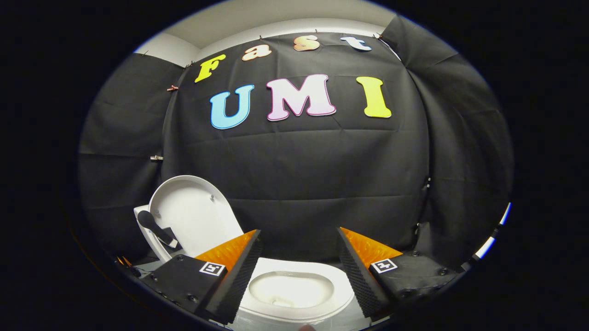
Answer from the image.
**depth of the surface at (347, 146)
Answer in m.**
around 0.683 m

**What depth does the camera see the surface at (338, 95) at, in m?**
around 0.672 m

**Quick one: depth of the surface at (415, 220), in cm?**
around 64.3 cm

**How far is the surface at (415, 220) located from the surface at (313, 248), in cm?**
around 67.2 cm

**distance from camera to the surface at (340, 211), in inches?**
around 27.7 in

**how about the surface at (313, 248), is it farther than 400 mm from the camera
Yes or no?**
yes

